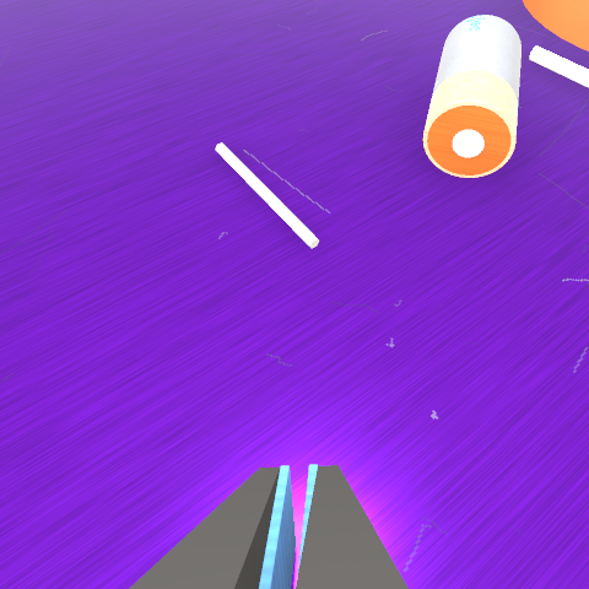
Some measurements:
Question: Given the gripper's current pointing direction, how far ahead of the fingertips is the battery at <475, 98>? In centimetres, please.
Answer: Approx. 7.8 cm.

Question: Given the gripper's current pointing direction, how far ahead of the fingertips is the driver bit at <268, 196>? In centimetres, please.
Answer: Approx. 7.6 cm.

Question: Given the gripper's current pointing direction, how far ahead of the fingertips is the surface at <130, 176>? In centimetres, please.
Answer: Approx. 8.5 cm.

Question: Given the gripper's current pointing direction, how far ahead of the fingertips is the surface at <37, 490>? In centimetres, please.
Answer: Approx. 0.9 cm.

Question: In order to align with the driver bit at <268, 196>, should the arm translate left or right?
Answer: Left.

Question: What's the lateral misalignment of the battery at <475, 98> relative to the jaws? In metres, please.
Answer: Right: 0.042 m.

